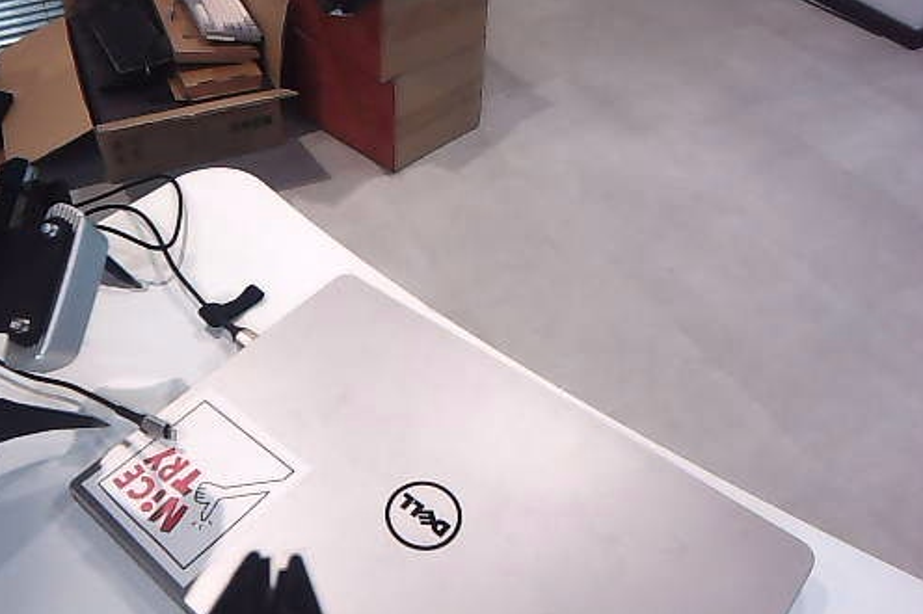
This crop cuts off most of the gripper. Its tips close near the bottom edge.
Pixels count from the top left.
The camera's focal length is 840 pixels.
Question: I need to know whether the round Dell logo is less than 200 mm from the hand's fingertips.
Answer: No

Question: Report the depth value at the silver laptop. Tell me briefly.
Answer: Roughly 427 mm.

Question: The silver laptop: left or right of the hand? Tell me briefly.
Answer: Hmm, right.

